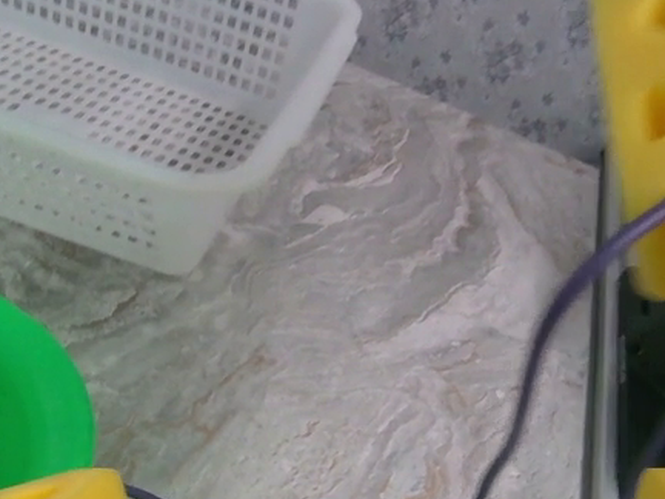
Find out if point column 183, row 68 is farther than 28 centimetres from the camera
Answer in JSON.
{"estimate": true}
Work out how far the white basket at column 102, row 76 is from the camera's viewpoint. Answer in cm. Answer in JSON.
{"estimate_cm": 47.6}
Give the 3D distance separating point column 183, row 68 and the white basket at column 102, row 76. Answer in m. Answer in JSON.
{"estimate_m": 0.061}
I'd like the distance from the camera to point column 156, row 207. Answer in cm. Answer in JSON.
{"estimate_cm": 29.3}
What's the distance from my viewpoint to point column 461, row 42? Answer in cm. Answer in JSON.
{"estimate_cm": 62.3}
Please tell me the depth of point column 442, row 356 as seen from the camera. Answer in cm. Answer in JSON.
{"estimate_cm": 36.2}
